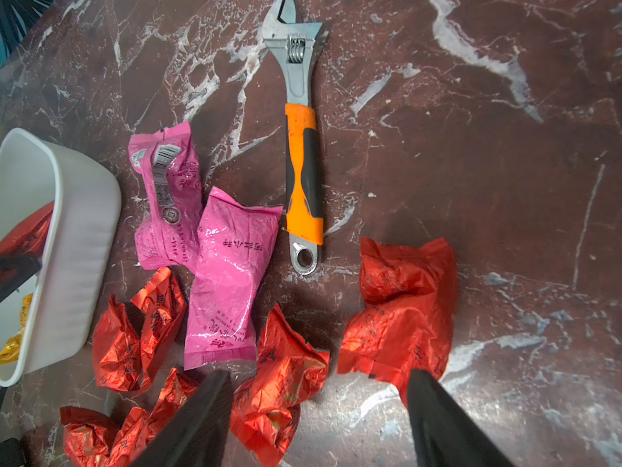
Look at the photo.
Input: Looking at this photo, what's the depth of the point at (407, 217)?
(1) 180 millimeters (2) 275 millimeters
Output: 1
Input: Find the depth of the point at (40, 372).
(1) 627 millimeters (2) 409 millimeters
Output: 2
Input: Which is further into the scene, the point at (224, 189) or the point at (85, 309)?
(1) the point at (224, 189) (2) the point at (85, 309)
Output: 2
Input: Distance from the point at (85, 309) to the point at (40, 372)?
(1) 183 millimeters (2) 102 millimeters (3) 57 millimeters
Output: 1
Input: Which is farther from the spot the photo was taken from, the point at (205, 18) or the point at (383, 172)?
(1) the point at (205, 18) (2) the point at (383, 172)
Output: 1
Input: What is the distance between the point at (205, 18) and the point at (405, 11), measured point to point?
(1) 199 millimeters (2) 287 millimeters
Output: 1
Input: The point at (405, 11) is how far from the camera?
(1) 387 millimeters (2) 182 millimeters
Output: 2
